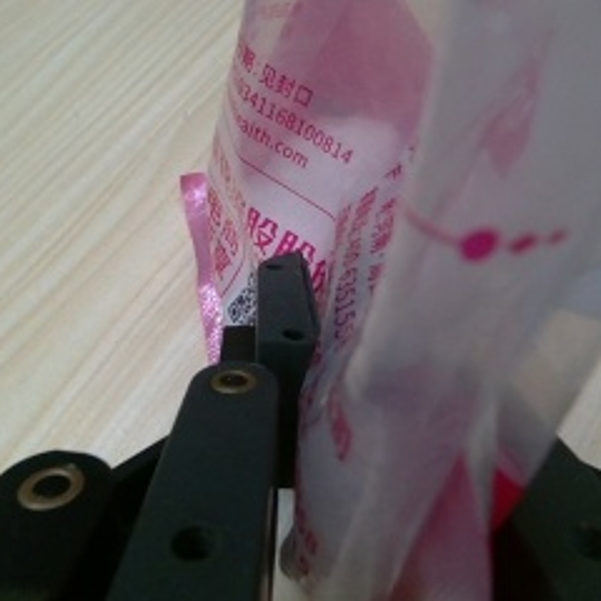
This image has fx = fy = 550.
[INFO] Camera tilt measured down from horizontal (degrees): 58
